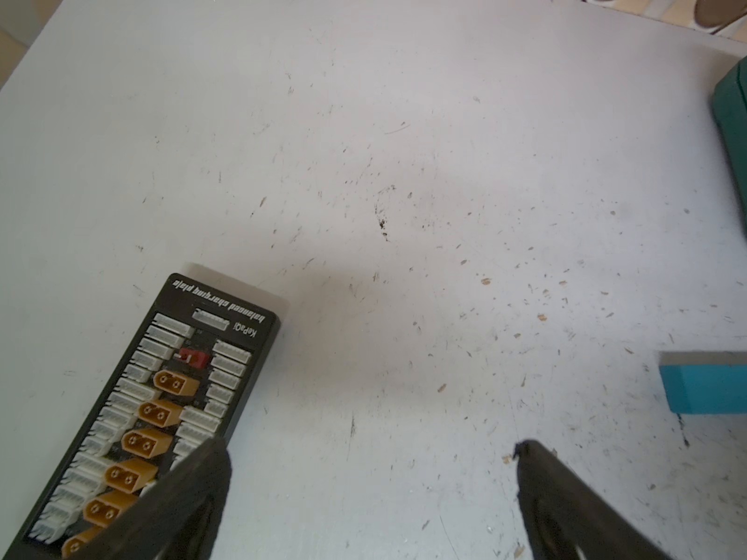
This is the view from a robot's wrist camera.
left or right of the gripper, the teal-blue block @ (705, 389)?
right
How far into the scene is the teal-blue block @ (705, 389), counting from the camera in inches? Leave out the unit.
8.1
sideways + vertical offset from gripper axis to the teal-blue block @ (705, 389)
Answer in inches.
right by 8.7, then down by 2.7
